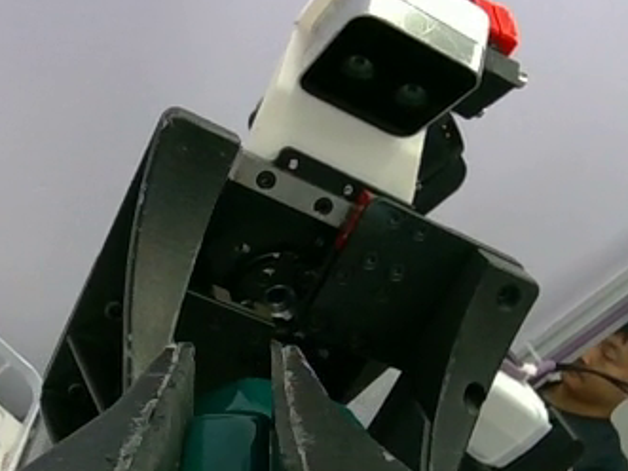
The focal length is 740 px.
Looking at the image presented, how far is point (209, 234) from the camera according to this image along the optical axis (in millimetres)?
240

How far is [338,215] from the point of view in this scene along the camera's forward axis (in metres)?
0.24

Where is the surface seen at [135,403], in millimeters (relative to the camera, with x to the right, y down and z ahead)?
(-27, 25, 108)

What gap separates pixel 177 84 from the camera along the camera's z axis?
67.1 centimetres

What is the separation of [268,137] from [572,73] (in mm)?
558

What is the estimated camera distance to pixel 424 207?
0.35 metres

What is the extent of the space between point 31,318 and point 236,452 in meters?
0.67

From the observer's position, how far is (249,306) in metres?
0.24

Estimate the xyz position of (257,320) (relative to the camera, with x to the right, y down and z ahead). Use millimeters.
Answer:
(-19, 28, 240)

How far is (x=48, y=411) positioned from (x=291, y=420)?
0.14 meters

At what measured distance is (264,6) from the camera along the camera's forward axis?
66.0 cm

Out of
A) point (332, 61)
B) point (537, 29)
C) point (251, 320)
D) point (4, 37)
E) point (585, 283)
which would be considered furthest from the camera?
point (585, 283)

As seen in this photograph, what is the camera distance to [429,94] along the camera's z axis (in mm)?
219

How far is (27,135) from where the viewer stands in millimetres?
667

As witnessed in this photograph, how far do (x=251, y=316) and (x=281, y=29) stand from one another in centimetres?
47.7

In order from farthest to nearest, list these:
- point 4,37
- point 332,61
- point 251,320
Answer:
point 4,37
point 251,320
point 332,61

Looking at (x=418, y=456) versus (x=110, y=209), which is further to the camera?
(x=110, y=209)

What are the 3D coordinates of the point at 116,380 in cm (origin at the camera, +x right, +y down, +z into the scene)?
(-5.6, 4.1, 20.6)

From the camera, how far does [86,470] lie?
0.262 ft

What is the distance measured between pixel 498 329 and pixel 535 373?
1.896ft

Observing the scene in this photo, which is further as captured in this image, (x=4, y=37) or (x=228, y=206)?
(x=4, y=37)

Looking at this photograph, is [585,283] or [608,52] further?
[585,283]

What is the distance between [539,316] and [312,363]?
1.899 ft
